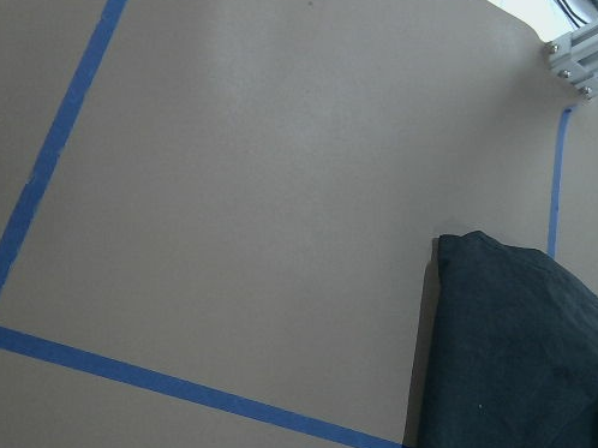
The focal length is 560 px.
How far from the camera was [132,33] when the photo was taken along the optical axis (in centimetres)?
33.7

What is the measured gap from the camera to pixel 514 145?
0.501 metres

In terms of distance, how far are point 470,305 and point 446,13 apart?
25.2 centimetres

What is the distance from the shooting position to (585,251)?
0.521 m

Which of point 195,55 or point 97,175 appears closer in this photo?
point 97,175

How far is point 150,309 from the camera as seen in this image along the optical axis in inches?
11.99

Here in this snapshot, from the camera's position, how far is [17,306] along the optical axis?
271 millimetres

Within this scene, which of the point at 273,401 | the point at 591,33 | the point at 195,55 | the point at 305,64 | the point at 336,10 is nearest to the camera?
the point at 273,401

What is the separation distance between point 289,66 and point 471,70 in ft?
0.609

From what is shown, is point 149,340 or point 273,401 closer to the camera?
point 149,340

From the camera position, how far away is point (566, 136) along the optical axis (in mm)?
544

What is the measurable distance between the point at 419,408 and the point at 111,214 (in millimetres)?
243

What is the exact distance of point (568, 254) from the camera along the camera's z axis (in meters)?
0.507

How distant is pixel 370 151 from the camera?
41.3 cm

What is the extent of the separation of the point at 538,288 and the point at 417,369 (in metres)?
0.128

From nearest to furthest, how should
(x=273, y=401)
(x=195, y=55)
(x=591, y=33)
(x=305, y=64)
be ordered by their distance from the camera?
(x=273, y=401), (x=195, y=55), (x=305, y=64), (x=591, y=33)

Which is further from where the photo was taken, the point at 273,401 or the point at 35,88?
the point at 273,401

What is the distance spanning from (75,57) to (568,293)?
40.1 cm

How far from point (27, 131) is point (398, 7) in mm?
308

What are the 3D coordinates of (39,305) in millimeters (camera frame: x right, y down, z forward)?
(-131, 41, 276)

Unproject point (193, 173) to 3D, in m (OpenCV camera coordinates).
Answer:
(-0.064, -0.030, 0.336)

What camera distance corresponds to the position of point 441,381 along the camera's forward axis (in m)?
0.386

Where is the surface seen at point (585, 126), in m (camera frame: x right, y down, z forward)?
(0.281, -0.095, 0.564)
